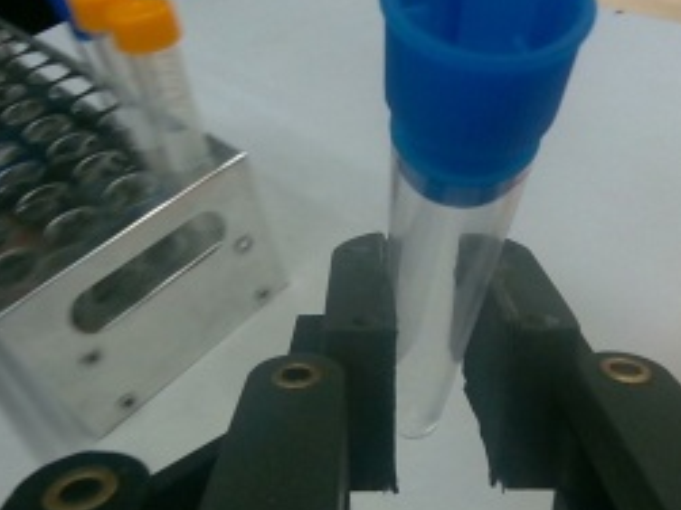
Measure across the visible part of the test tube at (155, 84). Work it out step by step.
Actual size ≈ 1.8 cm
Edge pixels: (134, 92), (185, 75)
Apparent size = √((185 − 134)² + (92 − 75)²) = 54 px
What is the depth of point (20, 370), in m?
0.26
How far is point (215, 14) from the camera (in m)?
0.47
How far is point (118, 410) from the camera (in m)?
0.23
